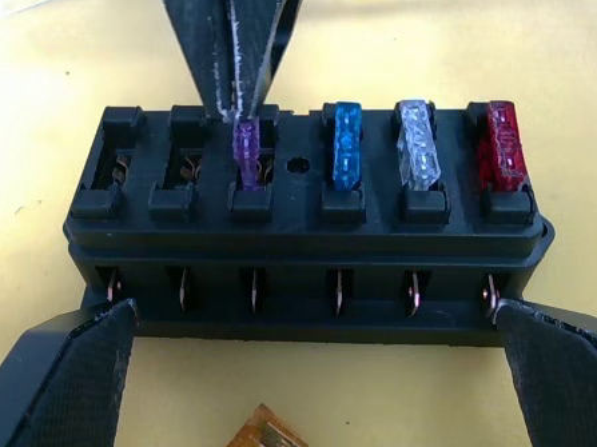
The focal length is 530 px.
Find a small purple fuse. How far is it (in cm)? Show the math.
Location: (246, 128)
Endpoints: (245, 119), (248, 189)
Apparent span = sqrt((248 - 245)**2 + (189 - 119)**2) = 70 px
True span ~ 1.3 cm
Distance = focal length * true span / apparent span = 530 * 1.3 / 70 = 9.8 cm
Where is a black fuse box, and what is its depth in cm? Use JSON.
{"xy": [297, 259], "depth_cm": 10.2}
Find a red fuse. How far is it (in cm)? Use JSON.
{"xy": [498, 150], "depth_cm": 9.7}
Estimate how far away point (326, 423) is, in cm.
10.7
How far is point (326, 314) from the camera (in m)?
0.110
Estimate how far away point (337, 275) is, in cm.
10.5
